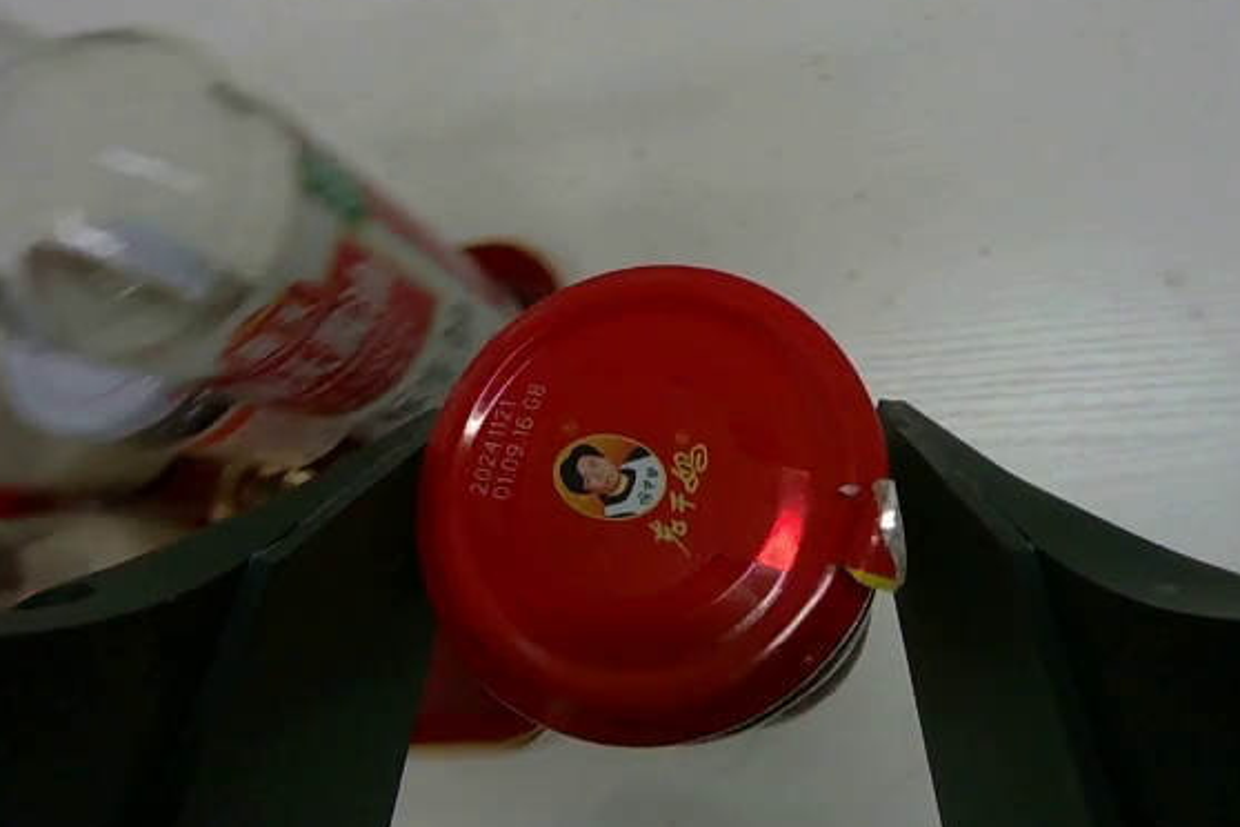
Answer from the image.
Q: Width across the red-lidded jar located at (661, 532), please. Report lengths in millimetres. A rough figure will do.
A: 61 mm
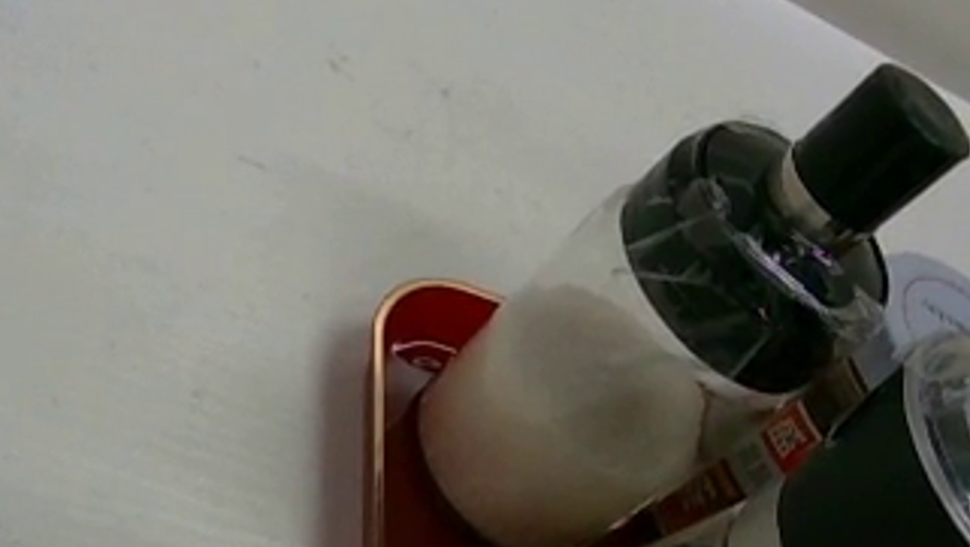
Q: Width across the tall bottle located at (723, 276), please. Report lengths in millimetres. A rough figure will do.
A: 58 mm
